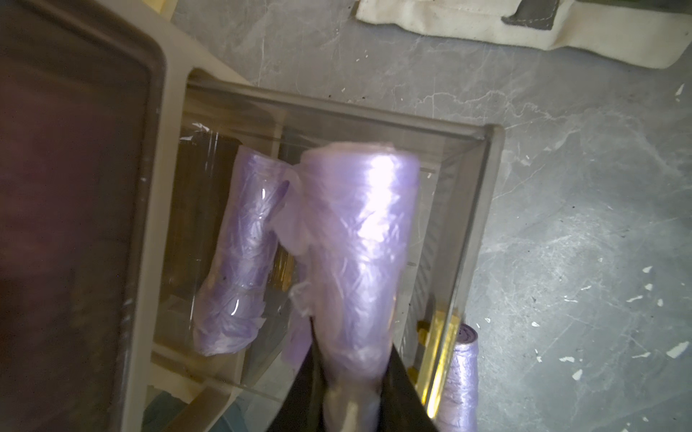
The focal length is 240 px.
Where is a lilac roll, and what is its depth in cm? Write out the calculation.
Location: (229, 300)
Opposite edges: (221, 353), (257, 152)
Apparent span = sqrt((257 - 221)^2 + (353 - 152)^2) = 204 px
Actual span ≈ 10.3 cm
Depth = focal length * actual span / apparent span = 240 * 10.3 / 204 = 12.1 cm
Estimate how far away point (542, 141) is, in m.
0.20
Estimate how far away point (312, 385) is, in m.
0.07
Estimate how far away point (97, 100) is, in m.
0.07
